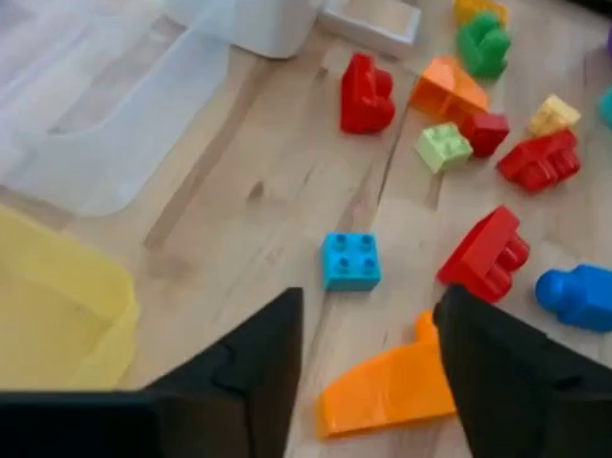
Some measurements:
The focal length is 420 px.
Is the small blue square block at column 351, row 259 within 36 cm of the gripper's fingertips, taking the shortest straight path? yes
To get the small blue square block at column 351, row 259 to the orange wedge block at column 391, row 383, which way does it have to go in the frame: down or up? down
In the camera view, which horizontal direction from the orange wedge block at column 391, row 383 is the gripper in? left
